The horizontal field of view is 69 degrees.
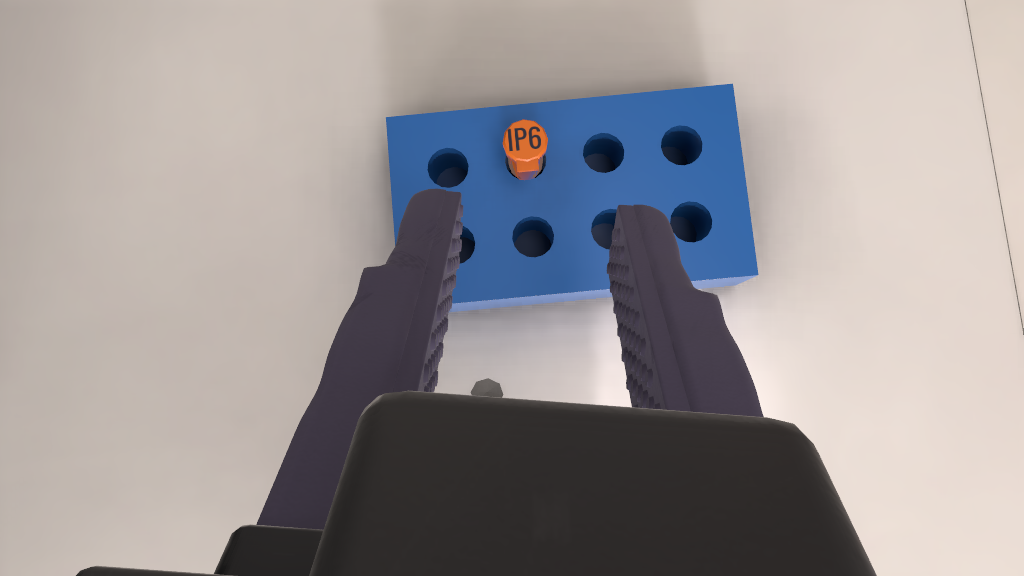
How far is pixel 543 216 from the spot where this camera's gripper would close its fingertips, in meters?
0.058

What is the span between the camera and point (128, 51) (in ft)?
0.859

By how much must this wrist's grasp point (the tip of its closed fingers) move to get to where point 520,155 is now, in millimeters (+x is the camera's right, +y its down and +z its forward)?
(-3, -24, 40)

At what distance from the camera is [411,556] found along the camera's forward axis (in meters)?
0.039

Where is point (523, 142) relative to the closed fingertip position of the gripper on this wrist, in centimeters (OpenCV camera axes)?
(-0.2, -2.8, 4.0)

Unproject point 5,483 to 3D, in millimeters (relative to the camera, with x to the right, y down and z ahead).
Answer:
(-167, 64, 244)

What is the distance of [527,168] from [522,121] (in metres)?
0.013

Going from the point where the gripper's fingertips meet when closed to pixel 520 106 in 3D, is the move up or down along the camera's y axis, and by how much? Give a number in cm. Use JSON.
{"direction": "up", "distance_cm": 4.3}

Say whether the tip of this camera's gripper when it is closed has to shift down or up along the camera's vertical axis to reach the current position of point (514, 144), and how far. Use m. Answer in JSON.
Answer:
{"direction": "up", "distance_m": 0.027}

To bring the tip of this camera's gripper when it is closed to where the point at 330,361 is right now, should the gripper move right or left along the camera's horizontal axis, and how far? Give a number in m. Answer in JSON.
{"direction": "left", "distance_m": 0.031}

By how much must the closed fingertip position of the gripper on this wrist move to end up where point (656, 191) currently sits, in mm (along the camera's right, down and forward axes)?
(38, -16, 58)

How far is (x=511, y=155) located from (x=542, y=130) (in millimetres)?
11

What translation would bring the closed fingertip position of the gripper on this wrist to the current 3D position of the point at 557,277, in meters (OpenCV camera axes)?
(0.008, 0.010, 0.055)

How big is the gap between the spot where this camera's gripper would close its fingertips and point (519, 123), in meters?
0.053

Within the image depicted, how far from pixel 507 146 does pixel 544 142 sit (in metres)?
0.010

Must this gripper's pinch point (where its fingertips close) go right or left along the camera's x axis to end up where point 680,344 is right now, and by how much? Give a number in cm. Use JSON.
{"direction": "right", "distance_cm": 2.1}

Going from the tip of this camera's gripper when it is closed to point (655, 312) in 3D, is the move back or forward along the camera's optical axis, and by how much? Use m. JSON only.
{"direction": "back", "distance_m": 0.043}

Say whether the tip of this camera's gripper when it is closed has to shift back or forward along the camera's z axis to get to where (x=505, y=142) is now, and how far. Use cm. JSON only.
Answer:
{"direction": "forward", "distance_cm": 4.0}

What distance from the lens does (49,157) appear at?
258 mm

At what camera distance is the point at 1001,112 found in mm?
251
